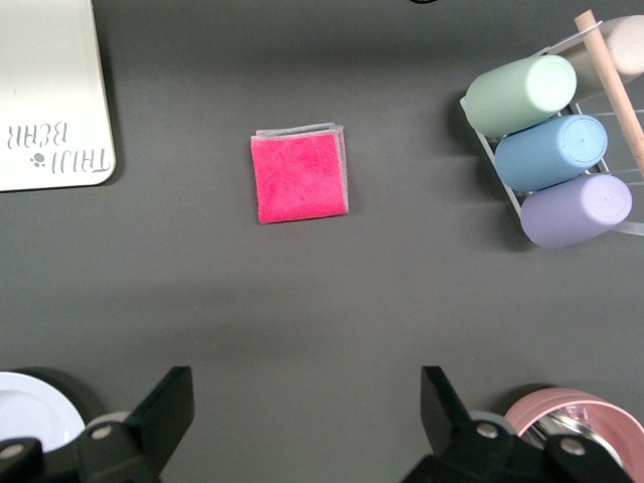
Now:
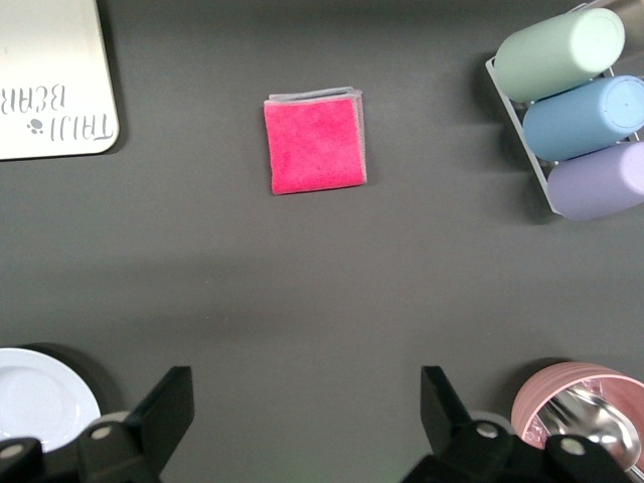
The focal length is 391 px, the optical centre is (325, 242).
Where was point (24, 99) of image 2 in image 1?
[29, 135]
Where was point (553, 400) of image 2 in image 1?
[538, 428]
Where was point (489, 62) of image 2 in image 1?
[463, 100]
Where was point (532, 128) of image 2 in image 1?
[503, 161]
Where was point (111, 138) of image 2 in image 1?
[108, 170]
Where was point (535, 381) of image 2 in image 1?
[520, 406]
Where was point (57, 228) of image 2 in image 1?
[54, 255]
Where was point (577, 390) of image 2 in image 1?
[561, 418]
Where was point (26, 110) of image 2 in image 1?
[30, 145]
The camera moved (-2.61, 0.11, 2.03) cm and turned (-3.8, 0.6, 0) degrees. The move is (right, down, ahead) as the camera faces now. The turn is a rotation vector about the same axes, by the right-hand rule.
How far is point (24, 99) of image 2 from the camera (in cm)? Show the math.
Match in image 1: (29, 135)
Lens distortion: small
Without the rotation = (29, 135) rotated by (3.8, -0.6, 0) degrees = (16, 106)
Disparity in x = 16 − 24 = -8 px, too small to triangulate
Depth by eye ≈ 47.8 cm
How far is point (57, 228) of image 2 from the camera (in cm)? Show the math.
Match in image 1: (54, 255)
Lens distortion: small
Without the rotation = (54, 255) rotated by (3.8, -0.6, 0) degrees = (48, 229)
Disparity in x = 48 − 57 = -9 px, too small to triangulate
Depth by eye ≈ 51.5 cm
